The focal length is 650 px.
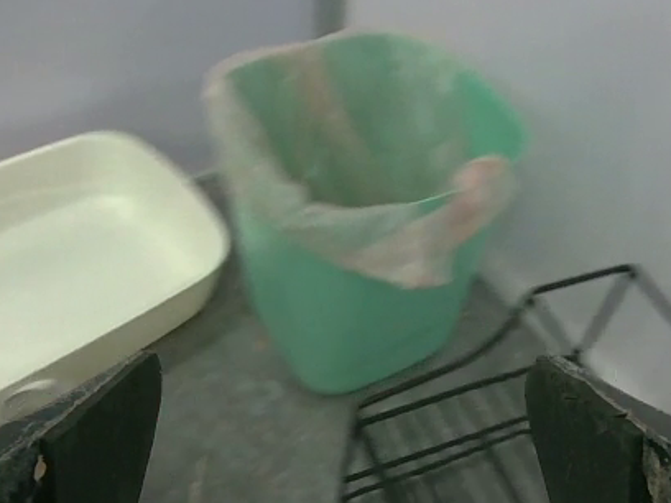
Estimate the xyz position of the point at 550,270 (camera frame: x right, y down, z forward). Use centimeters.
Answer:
(23.4, 2.1, 69.3)

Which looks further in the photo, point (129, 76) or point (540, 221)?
point (129, 76)

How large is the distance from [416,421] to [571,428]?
1.674 ft

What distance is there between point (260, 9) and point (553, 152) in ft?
1.33

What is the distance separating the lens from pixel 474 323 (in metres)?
0.69

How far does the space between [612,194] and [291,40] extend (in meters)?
0.47

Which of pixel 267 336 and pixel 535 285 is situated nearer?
pixel 267 336

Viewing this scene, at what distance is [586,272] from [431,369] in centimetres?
18.6

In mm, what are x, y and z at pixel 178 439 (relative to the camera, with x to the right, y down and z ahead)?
(-144, 173, 584)

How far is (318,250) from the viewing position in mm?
430

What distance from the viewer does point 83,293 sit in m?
0.69

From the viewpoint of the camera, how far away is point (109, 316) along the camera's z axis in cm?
67.6

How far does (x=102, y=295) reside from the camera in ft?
2.28

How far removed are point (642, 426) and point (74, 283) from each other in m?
0.69

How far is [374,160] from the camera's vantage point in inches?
25.09

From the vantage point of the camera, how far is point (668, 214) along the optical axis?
1.788 ft

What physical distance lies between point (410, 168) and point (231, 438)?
0.30 metres

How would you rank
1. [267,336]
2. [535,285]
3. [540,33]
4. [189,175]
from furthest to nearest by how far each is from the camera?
[189,175] > [535,285] > [267,336] > [540,33]

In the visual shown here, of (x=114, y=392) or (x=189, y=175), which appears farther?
(x=189, y=175)

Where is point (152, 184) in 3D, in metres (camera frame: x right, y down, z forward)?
(-0.212, -0.076, 0.754)

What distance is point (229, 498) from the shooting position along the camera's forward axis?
54.8cm

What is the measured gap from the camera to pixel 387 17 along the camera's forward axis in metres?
0.78

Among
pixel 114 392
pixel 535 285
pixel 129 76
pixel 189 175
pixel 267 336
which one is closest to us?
pixel 114 392
